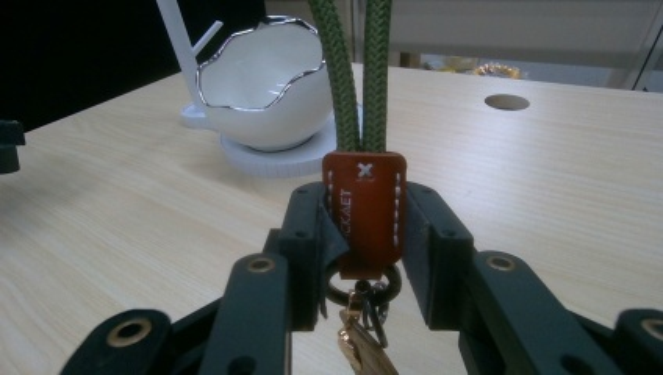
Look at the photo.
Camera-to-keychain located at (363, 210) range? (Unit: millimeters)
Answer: 87 millimeters.
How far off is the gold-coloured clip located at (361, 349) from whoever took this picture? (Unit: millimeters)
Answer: 93 millimeters.
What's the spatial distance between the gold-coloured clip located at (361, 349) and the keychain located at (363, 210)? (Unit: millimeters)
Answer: 39 millimeters.
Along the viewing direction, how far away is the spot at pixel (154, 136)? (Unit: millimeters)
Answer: 415 millimeters.
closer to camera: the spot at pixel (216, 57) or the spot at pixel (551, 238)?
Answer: The spot at pixel (551, 238).
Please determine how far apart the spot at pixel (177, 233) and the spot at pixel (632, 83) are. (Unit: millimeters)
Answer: 1719 millimeters.
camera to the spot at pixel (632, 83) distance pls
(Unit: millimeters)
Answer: 1313 millimeters.
